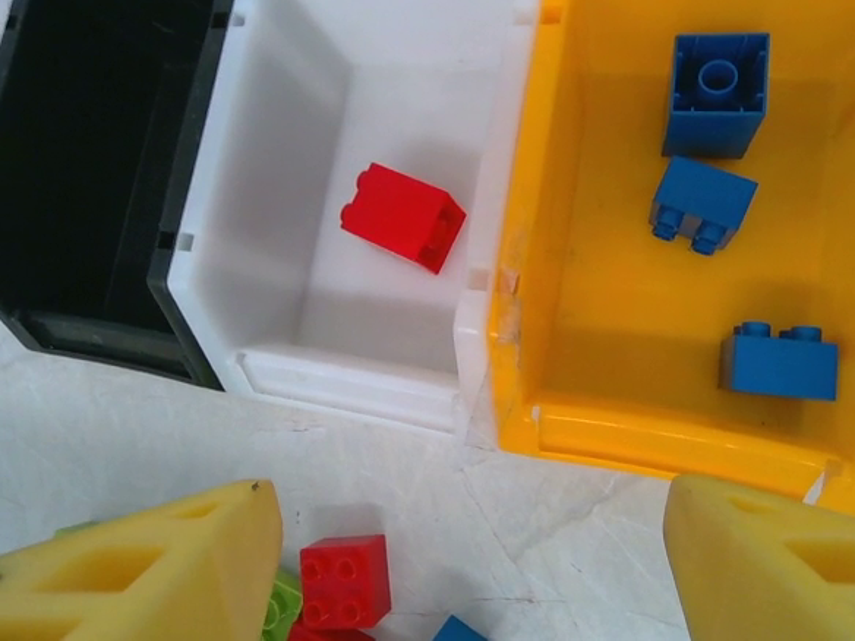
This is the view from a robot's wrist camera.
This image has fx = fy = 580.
If a pointer landed on the red lego at (398,212) when it was meant for the studded blue brick at (718,107), which direction would correct it, left or right?
Answer: Right
Would a rightward swipe starting at the studded blue brick at (718,107), as seen by the camera, head toward the red lego at (398,212)?
Answer: No
Which side of the image, right or left, is farther from the orange-yellow bin at (612,318)?
Answer: Left
